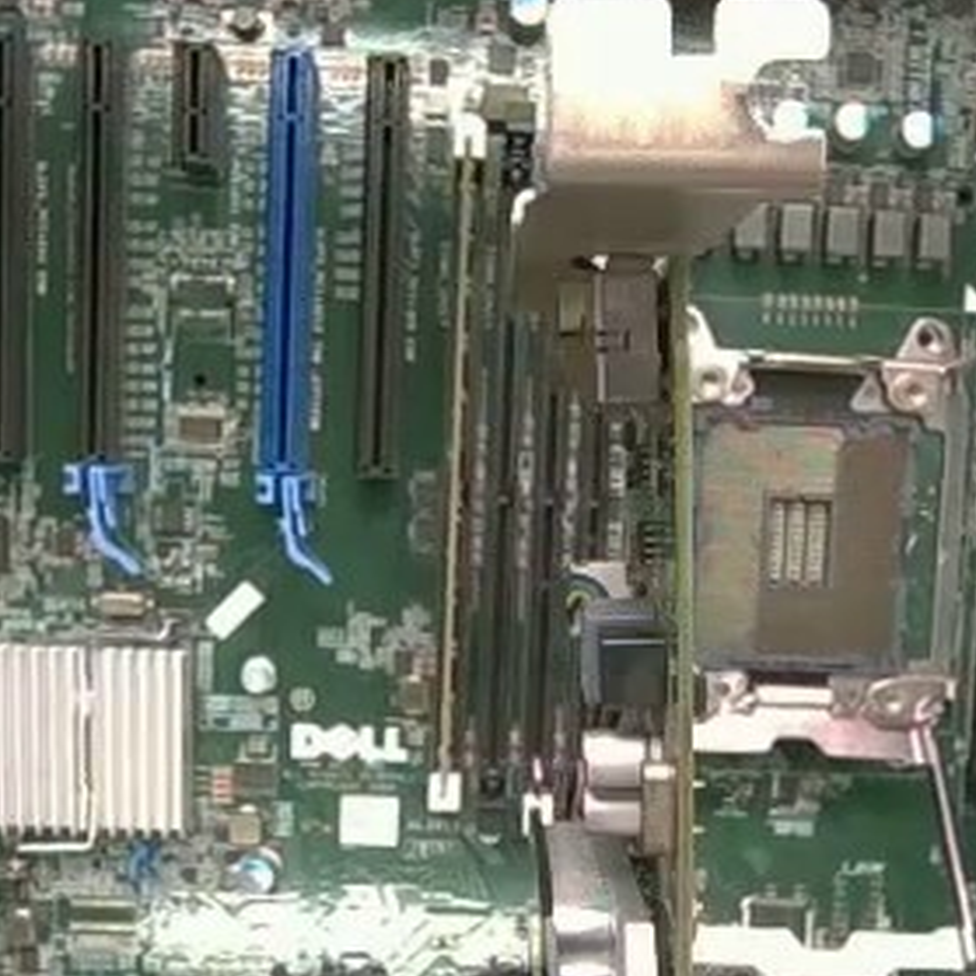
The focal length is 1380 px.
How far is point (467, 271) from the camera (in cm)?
27.7
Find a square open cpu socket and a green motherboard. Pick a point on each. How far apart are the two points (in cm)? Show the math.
Square open cpu socket: at (799, 540), depth ≈ 31.5 cm
Green motherboard: at (313, 911), depth ≈ 31.8 cm
Difference in the image plane ≈ 14.1 cm
Depth difference = 31.8 - 31.5 = 0.3 cm
Straight-line distance = √(difference in the image plane² + depth difference²) = √(14.1² + 0.3²) = 14.1 cm
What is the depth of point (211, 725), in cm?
31.3
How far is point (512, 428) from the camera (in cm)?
30.7
